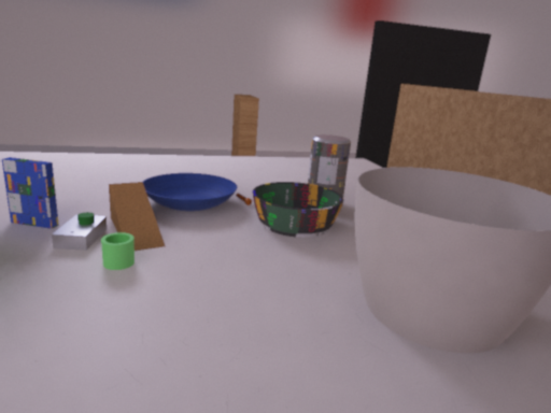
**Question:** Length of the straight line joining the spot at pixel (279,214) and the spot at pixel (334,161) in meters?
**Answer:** 0.164

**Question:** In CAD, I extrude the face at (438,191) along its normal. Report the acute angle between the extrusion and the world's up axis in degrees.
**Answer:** 85

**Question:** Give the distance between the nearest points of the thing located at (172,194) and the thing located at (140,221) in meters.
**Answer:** 0.007

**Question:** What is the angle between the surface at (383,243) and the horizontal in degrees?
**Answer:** 82

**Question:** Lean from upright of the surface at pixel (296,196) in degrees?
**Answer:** 18

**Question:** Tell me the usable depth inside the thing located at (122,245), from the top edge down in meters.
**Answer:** 0.028

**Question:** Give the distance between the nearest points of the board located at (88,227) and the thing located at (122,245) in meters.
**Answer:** 0.038

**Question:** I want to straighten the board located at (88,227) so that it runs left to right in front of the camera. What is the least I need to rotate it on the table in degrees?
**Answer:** 88

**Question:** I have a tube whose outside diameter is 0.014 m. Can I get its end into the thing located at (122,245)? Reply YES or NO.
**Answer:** YES

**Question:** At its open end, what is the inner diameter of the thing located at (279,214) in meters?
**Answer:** 0.132

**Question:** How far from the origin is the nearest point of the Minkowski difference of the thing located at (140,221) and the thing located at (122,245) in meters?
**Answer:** 0.011

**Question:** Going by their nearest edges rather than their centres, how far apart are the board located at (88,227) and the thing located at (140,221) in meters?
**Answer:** 0.011

